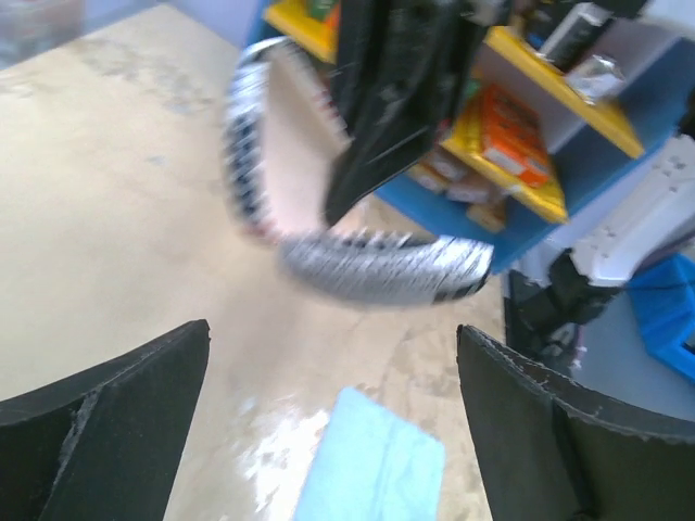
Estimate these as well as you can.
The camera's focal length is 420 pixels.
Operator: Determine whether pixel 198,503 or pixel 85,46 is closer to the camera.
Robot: pixel 198,503
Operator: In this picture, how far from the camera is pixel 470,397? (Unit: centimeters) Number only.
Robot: 12.9
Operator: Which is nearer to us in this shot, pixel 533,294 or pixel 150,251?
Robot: pixel 150,251
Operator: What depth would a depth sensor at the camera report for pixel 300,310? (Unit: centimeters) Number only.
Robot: 46.6
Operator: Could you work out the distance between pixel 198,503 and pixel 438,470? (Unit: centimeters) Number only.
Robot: 23.9
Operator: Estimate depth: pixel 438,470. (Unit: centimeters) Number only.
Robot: 43.5
